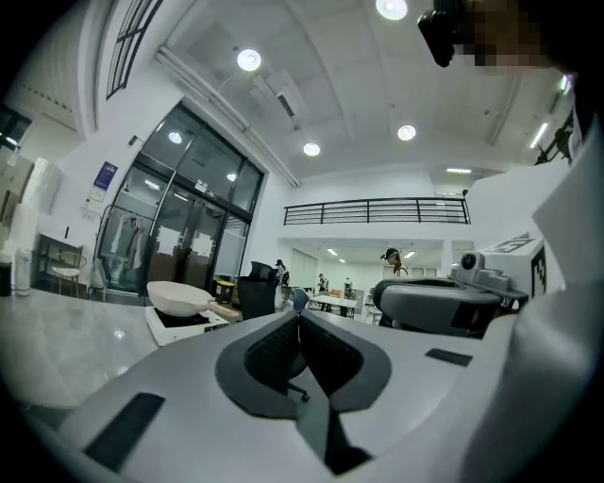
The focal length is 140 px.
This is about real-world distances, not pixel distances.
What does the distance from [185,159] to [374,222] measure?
4.976 m

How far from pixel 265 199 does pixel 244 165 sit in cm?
126.6

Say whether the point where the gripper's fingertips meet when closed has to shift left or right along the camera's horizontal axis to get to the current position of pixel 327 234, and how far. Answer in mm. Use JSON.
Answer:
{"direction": "right", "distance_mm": 855}

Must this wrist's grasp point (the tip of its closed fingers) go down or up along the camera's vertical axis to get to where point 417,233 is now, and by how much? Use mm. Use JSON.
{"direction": "up", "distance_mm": 269}

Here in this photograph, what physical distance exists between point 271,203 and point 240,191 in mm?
1068

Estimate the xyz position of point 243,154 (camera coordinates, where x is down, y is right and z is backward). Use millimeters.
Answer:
(-2663, -1663, -3788)

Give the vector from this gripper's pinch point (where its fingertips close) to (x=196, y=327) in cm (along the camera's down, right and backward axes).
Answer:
(28.0, -40.1, -32.3)

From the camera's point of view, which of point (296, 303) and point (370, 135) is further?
point (370, 135)

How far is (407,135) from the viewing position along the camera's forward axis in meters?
2.635

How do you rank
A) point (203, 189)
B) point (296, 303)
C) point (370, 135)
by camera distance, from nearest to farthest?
point (296, 303)
point (203, 189)
point (370, 135)

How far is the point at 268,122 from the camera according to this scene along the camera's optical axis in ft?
11.504

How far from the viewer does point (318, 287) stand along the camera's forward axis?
7143 mm

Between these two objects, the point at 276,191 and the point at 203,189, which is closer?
the point at 203,189

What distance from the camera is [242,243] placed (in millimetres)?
3980

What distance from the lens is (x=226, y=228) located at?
3570 millimetres

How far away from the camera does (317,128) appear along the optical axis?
357.7 cm

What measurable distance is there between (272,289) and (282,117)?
4.518 meters

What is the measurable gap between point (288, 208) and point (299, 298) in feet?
11.532

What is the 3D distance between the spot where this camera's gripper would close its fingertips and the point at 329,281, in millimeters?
7225

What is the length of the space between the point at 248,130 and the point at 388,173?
4.354 meters

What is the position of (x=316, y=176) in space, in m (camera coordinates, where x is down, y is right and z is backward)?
(-2.472, 0.675, -5.133)

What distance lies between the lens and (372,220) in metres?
3.734

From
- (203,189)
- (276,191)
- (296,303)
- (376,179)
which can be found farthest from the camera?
(276,191)

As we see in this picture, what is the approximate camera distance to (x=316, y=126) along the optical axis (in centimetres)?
352.2

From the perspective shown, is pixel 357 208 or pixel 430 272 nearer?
pixel 357 208

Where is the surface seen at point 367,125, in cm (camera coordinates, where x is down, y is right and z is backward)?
(-327.1, 193.5, -314.3)

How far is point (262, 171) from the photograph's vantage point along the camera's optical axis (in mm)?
4463
